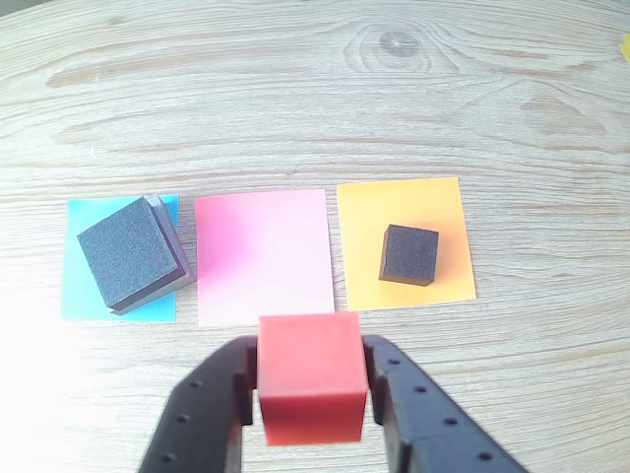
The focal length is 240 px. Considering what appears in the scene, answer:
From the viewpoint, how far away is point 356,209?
0.25 meters

